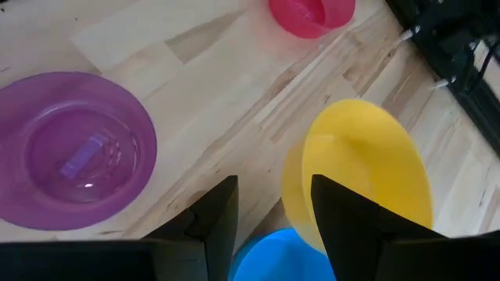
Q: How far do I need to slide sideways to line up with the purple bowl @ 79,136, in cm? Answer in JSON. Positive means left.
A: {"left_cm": 16.7}
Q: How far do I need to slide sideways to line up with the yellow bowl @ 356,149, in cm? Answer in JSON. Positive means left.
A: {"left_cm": -7.4}
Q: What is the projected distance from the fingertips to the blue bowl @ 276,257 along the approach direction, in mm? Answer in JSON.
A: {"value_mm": 120}
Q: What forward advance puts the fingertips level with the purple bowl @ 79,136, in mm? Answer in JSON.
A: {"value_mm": 116}
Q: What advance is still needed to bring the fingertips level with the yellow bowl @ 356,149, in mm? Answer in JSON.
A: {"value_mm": 99}
